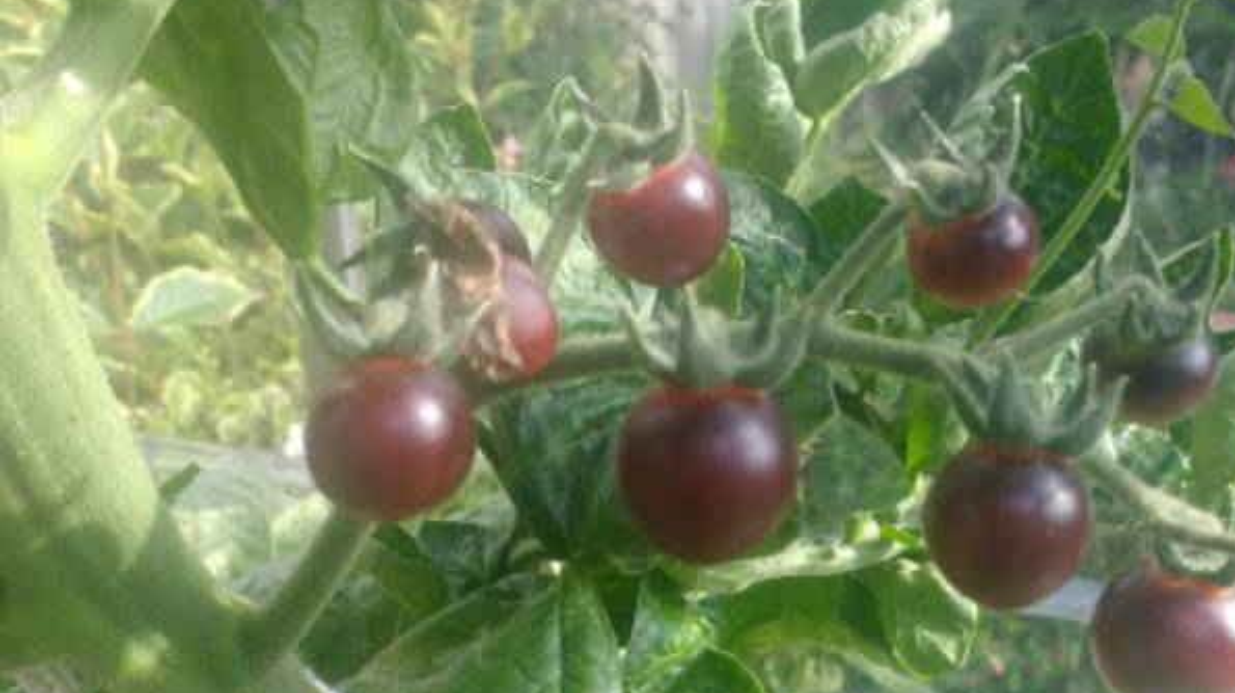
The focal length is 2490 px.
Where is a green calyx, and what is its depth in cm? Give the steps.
Location: (719, 345)
Edge pixels: (627, 339), (808, 349)
Size in pixels = √((808 − 627)² + (349 − 339)²) = 181 px
Real size ≈ 2.4 cm
Distance from the camera = focal length × real size / size in pixels = 2490 × 2.4 / 181 = 33.0 cm
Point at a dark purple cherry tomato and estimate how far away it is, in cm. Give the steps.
Location: (706, 469)
Edge pixels: (617, 438), (793, 499)
Size in pixels = √((793 − 617)² + (499 − 438)²) = 186 px
Real size ≈ 2.4 cm
Distance from the camera = focal length × real size / size in pixels = 2490 × 2.4 / 186 = 32.1 cm
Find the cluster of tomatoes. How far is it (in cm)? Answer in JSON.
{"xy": [756, 459], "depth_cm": 32.6}
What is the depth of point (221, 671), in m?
0.421
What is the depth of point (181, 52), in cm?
49.2
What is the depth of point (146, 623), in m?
0.416
